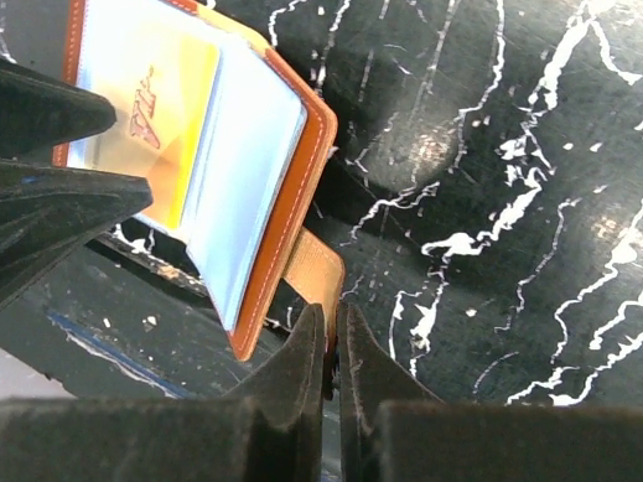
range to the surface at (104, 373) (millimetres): 307
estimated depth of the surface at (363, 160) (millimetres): 192
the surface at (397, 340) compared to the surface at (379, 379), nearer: surface at (379, 379)
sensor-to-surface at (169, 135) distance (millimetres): 205
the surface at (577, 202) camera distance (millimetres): 166
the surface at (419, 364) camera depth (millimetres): 215
